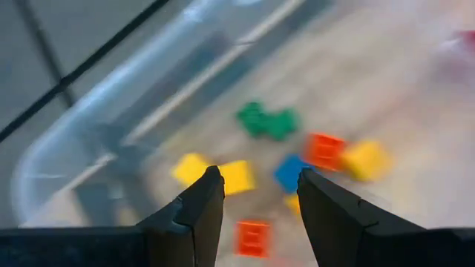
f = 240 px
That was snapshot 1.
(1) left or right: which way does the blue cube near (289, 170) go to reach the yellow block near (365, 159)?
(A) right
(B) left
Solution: A
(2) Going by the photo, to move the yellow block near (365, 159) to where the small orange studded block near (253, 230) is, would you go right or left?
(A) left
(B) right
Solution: A
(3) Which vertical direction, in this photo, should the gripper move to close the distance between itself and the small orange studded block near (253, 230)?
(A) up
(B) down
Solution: B
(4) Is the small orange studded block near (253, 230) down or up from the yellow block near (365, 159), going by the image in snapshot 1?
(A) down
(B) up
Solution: A
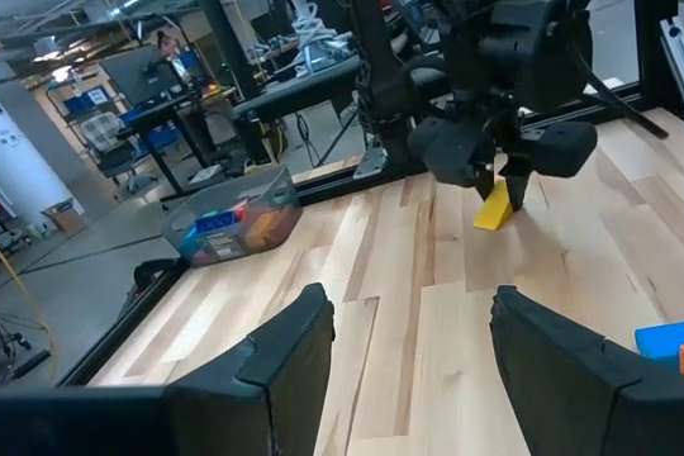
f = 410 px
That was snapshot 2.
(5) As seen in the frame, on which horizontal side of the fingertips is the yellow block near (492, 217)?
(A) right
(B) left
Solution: A
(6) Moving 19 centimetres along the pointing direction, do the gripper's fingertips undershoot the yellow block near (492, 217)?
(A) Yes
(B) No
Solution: A
